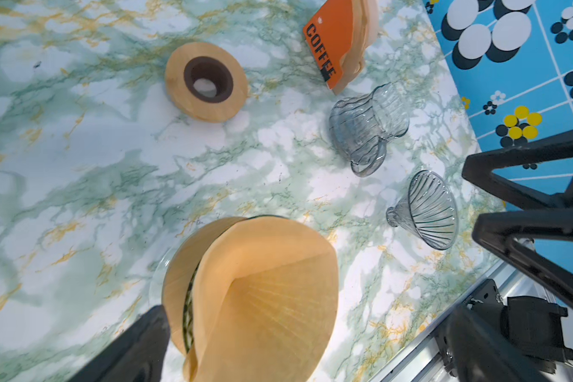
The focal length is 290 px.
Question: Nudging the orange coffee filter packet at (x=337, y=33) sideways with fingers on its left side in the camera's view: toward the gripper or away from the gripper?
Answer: away from the gripper

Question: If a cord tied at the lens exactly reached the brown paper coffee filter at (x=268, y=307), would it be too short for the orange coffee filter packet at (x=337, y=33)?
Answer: yes

